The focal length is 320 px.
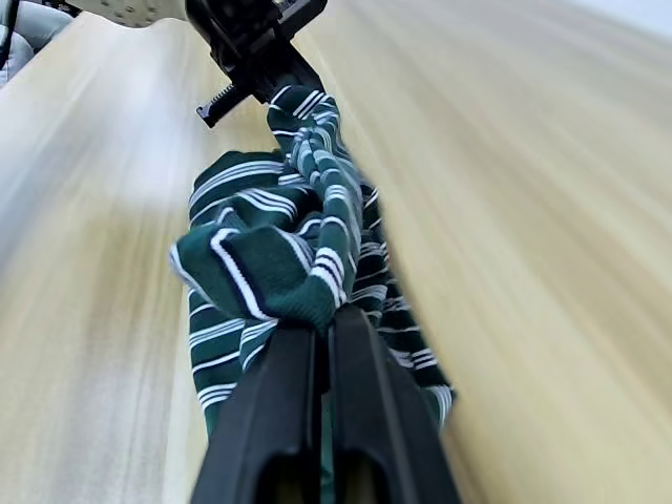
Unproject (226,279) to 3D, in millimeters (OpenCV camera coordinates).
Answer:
(-30, 3, 89)

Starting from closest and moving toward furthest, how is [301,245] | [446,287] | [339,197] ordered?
[301,245]
[339,197]
[446,287]

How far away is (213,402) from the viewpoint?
144mm

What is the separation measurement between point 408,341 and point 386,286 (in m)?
0.037

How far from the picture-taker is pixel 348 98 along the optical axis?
360mm

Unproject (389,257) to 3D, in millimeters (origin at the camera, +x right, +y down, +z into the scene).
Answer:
(37, -9, 217)

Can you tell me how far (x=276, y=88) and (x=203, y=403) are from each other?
0.218m

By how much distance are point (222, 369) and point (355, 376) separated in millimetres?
99

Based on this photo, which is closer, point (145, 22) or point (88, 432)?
point (88, 432)

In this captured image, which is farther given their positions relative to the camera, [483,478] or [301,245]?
[483,478]

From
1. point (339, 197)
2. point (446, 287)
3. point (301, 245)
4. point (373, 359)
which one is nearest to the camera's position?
point (373, 359)

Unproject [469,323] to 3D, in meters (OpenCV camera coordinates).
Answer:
(0.080, 0.032, 0.189)

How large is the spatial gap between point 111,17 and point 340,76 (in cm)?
23.7

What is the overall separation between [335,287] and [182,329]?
0.139m

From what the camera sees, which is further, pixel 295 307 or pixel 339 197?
pixel 339 197

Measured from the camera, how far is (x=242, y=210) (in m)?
0.162

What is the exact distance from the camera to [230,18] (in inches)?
8.68

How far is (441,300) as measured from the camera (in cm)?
19.9

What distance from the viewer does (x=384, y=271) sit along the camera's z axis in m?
0.196

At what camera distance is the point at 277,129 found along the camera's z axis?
0.719 ft

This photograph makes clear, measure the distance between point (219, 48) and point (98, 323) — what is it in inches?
8.11

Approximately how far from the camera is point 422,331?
0.605ft

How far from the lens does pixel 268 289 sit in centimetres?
8.6
